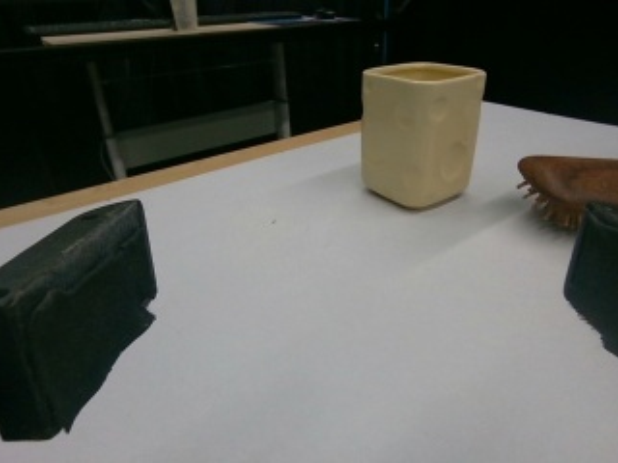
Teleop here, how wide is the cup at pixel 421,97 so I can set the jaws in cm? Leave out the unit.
9.8
